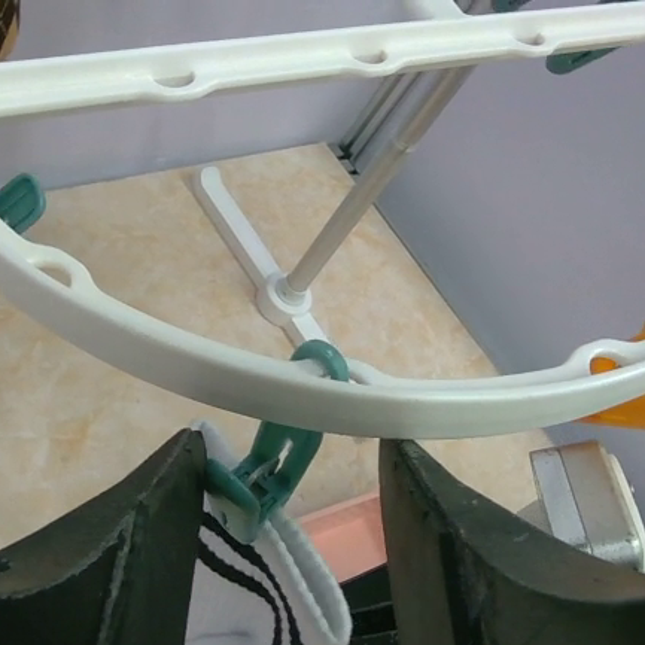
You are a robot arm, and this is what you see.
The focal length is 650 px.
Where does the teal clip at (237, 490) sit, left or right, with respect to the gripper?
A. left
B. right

A

